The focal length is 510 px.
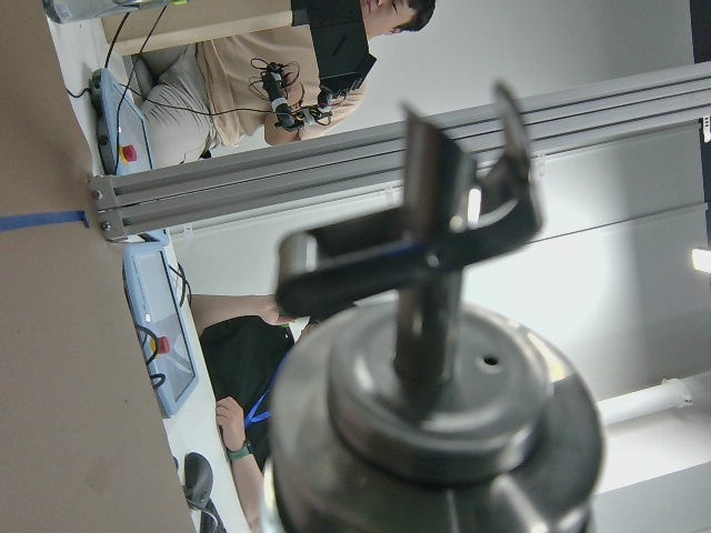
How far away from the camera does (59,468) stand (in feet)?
1.21

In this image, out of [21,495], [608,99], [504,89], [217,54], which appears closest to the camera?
[504,89]

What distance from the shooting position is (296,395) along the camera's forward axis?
0.530 feet

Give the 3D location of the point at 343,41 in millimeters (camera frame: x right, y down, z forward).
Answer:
(-29, -498, 1146)

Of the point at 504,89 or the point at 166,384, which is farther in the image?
the point at 166,384

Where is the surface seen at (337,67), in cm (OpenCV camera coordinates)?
(-4.4, -44.4, 115.3)

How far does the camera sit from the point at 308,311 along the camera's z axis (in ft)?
0.48

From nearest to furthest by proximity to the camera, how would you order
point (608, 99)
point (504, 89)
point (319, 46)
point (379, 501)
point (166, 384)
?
point (379, 501) → point (504, 89) → point (608, 99) → point (166, 384) → point (319, 46)

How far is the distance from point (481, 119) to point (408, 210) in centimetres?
46.1

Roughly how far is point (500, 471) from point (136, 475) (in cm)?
45.7

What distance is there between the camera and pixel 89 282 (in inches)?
19.12

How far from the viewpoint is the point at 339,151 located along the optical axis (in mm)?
547

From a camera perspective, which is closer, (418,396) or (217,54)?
(418,396)

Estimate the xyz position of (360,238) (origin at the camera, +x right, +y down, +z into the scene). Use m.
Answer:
(0.001, -0.008, 0.158)

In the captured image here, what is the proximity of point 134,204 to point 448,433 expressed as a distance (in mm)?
482

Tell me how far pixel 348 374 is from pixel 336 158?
0.42 m

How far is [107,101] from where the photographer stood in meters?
0.91

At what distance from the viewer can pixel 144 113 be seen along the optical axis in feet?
4.43

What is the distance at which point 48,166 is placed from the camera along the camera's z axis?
452mm

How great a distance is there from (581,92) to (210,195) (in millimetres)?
423

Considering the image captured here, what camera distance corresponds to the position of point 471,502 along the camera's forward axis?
134 millimetres

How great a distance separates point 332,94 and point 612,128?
0.76 meters

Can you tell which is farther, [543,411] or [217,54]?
[217,54]
